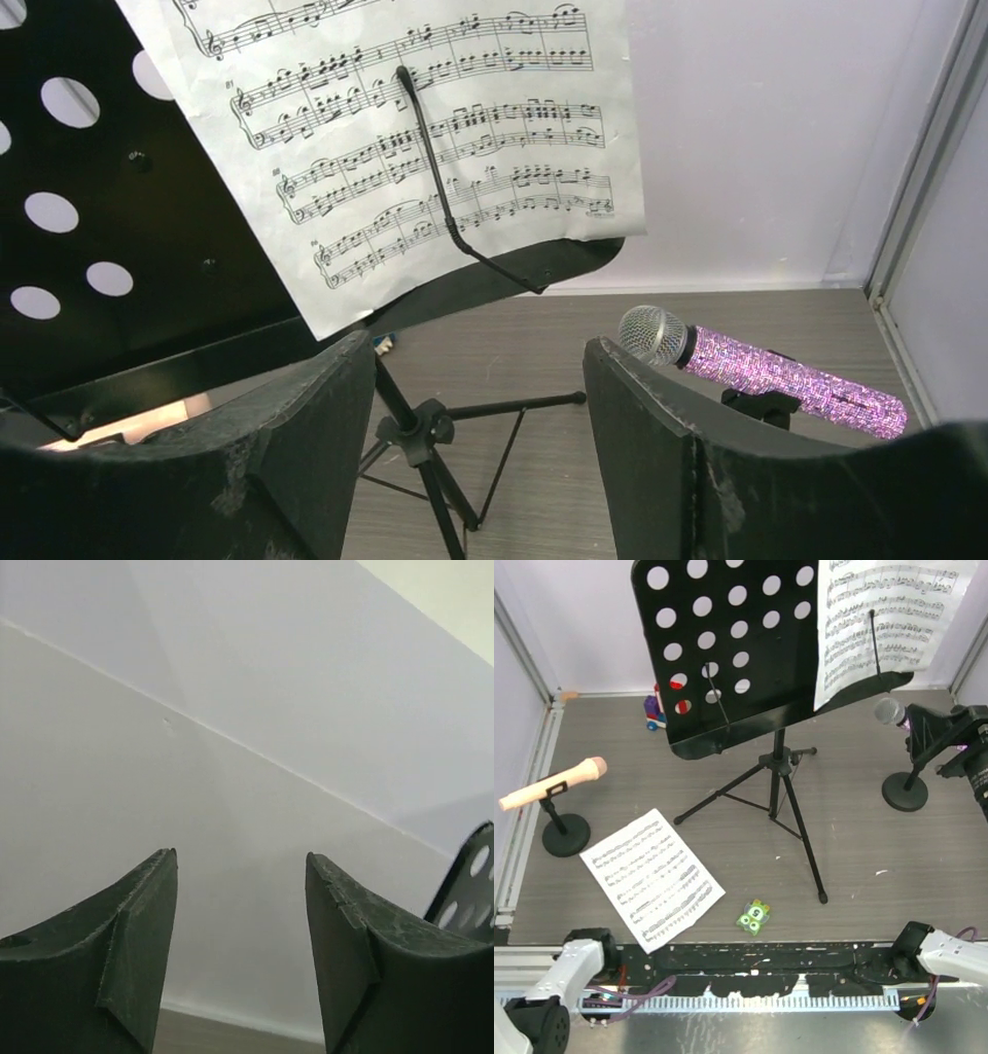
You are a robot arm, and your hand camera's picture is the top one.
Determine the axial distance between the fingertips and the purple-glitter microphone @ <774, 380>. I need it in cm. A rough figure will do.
Still 12 centimetres.
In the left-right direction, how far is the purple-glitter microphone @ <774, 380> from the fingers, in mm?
Close to 239 millimetres right.
